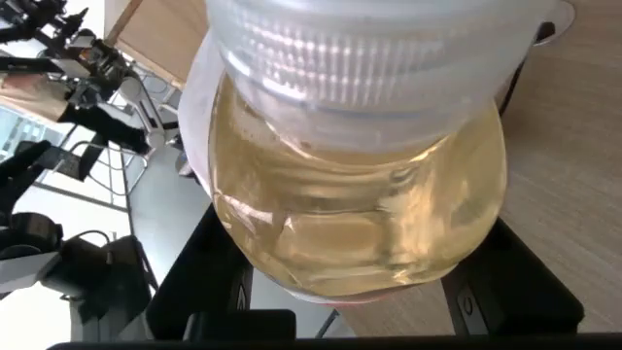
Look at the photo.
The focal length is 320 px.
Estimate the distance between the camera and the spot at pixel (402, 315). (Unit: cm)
31.1
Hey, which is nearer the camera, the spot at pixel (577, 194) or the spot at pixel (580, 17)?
spot at pixel (577, 194)
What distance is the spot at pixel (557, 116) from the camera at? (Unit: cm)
30.2
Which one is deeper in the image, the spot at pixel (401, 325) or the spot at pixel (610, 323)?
spot at pixel (401, 325)
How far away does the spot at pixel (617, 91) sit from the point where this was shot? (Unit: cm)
28.0
